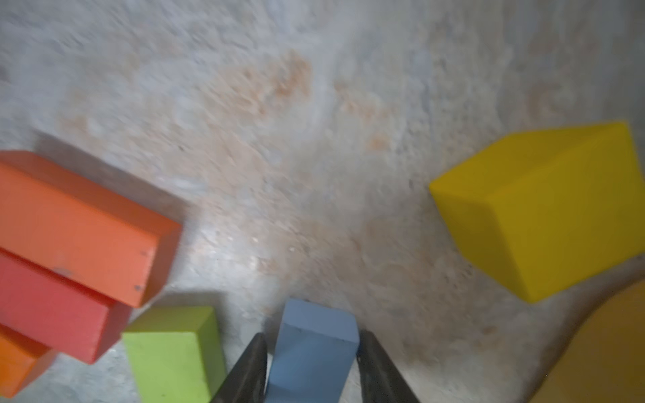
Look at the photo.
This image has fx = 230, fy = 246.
What three-part shift, in the hand's frame, reaches the yellow block at (x=541, y=205), in inches? Answer in a sentence.
Expressed in the hand's own frame, the displacement to the yellow block at (x=541, y=205) is 2.0 inches right, 2.6 inches up and 0.6 inches back.
Find how much the green block at (x=171, y=339) is above or below the end effector axis, per the wrist camera. In inches, please. Answer in a sentence.
In the tool frame, the up-or-down offset from the tool line to the green block at (x=171, y=339) is 0.3 inches up.
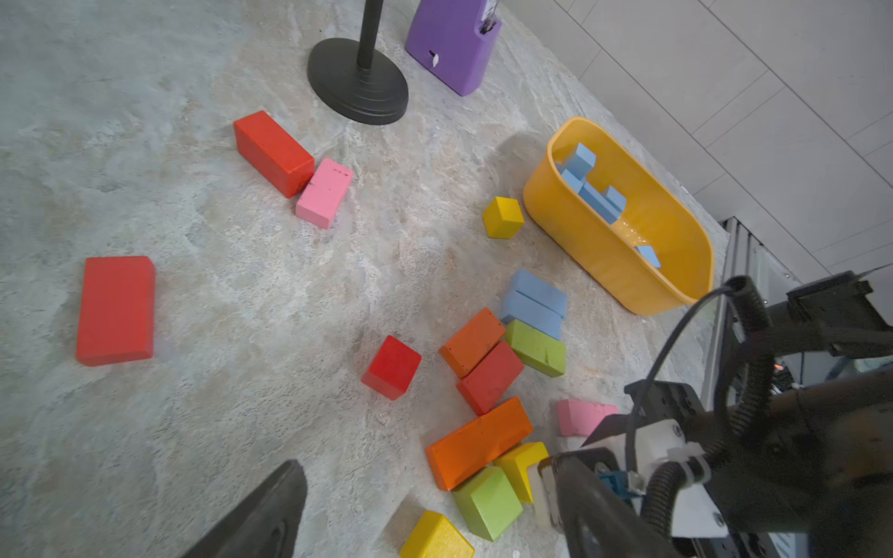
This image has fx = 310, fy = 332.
What three-part shift, in the hand's frame, reaches the yellow cube at (x=503, y=219), in inches? Answer in a sentence.
Expressed in the hand's own frame, the displacement to the yellow cube at (x=503, y=219) is 2.7 inches right, 0.2 inches up and 9.7 inches forward.
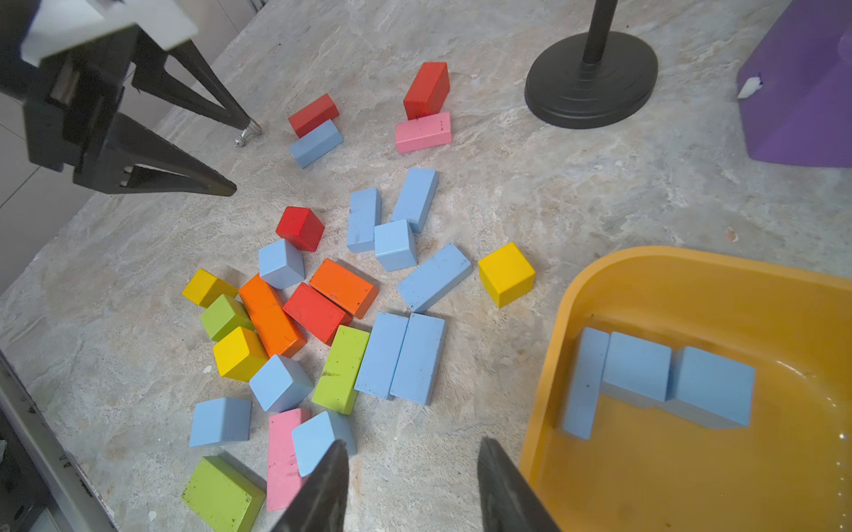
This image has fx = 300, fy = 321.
What three-part shift, in the hand's frame, reaches the pink brick at (x=427, y=131), in inches? Answer in a sentence.
Expressed in the hand's own frame, the displacement to the pink brick at (x=427, y=131) is 0.5 inches right, 3.1 inches up and 11.6 inches forward.
